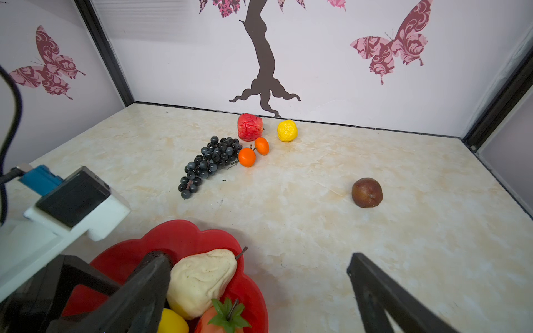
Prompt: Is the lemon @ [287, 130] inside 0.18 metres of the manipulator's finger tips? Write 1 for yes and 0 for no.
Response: 0

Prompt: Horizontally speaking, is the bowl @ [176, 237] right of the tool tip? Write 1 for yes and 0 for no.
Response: 0

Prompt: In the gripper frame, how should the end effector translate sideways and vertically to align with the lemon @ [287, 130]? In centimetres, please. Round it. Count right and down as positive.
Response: 7, 7

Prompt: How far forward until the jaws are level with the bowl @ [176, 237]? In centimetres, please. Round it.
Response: 14

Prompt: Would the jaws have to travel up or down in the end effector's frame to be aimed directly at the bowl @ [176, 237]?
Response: down

